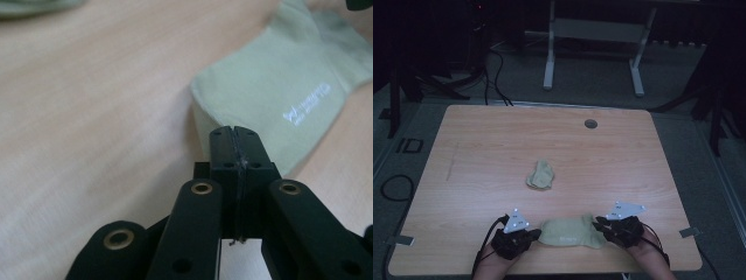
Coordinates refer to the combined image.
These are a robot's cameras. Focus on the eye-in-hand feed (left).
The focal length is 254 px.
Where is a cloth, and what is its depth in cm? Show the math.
Location: (287, 88)
Edges: (235, 52), (324, 133)
Span in the image = √((324 − 235)² + (133 − 52)²) = 120 px
Actual span ≈ 7.8 cm
Distance from the camera = focal length × actual span ÷ span in the image = 254 × 7.8 ÷ 120 = 16.5 cm
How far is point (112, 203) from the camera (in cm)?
10.9
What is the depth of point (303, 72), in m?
0.173
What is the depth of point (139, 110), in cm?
13.6
